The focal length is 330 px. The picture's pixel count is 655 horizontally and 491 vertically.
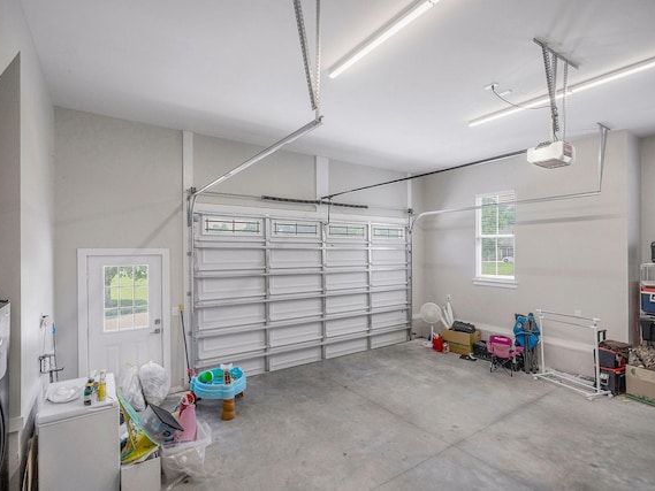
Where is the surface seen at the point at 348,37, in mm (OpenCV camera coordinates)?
(163, -1672, 2686)

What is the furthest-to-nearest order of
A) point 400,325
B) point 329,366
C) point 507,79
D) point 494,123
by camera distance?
point 400,325
point 329,366
point 494,123
point 507,79

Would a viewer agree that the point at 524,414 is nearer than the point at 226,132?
Yes

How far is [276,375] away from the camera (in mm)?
5282

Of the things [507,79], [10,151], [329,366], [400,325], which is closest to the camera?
[10,151]

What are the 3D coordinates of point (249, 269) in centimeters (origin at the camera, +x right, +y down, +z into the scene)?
(-124, 38, 523)

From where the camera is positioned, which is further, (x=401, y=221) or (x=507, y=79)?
(x=401, y=221)

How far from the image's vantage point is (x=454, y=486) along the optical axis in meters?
2.82

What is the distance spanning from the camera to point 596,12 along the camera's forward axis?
8.13 ft

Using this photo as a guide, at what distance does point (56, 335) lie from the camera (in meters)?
3.77

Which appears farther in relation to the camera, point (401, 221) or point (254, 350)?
point (401, 221)

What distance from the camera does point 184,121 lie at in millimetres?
4354

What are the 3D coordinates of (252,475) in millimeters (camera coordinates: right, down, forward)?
(-663, 2032, 2920)

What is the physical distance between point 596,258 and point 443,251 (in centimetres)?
268

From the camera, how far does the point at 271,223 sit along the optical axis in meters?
5.49

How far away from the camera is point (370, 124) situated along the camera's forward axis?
469 cm

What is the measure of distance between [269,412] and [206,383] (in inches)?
34.2

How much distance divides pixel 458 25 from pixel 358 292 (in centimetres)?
476

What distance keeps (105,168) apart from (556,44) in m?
4.92

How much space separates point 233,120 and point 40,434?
3731mm

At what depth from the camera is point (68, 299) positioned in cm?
385

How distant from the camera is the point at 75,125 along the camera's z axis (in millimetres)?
3908

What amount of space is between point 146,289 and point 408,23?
4213 mm
